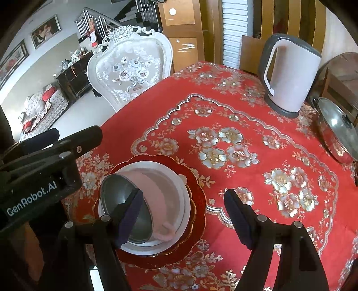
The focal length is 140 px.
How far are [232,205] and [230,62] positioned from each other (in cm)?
112.3

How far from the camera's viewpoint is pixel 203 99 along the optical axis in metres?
0.406

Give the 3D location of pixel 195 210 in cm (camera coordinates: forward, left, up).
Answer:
(19.4, -1.9, -8.4)

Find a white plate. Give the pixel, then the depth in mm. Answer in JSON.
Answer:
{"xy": [186, 201], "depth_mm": 192}

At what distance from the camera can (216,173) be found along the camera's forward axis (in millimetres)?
273

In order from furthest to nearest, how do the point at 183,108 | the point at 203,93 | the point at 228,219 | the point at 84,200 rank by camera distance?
1. the point at 203,93
2. the point at 183,108
3. the point at 84,200
4. the point at 228,219

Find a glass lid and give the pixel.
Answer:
(337, 130)

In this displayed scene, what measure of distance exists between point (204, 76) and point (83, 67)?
3127 mm

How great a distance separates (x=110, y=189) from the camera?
17.3 centimetres

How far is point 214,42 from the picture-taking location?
75.8 centimetres

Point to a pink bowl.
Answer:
[161, 189]

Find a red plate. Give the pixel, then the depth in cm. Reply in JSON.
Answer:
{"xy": [198, 201], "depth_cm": 20.1}

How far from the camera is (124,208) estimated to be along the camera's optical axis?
0.085 meters

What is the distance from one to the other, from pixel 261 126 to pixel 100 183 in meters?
0.439

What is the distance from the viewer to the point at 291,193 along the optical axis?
8.72 inches

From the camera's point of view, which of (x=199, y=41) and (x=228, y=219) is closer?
(x=228, y=219)

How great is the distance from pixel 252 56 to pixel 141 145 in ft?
3.043

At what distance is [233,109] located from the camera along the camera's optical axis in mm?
368

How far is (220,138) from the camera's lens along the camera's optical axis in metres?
0.316

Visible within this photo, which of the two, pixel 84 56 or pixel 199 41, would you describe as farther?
pixel 84 56

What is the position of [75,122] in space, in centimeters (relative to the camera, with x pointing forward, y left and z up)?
(179.2, 185.7, 54.2)
